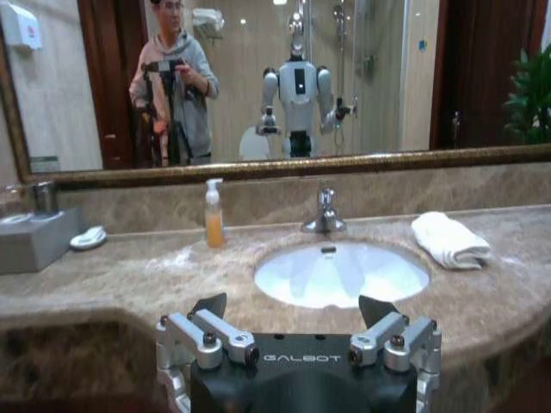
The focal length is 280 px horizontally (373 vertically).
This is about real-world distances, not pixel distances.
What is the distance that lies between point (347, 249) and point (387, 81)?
80.97 inches

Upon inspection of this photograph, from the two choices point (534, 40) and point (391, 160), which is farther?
point (534, 40)

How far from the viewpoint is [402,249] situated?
2.299ft

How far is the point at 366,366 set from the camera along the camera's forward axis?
107 mm

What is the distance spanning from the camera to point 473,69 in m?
1.51

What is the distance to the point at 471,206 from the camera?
0.88 m

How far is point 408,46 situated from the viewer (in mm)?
2116

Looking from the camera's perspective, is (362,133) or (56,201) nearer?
(56,201)

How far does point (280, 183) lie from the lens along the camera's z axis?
82.4cm

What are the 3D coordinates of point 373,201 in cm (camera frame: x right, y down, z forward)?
(29.5, -1.4, 87.9)

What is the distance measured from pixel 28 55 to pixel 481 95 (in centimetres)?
201.2

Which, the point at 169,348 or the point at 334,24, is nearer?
the point at 169,348

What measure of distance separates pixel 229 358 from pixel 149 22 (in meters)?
2.05

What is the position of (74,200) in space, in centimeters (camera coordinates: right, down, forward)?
(-61.2, -1.4, 84.4)

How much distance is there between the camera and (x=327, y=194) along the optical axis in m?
0.79

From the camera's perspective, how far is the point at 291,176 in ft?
2.71

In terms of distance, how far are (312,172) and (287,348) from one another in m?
0.73
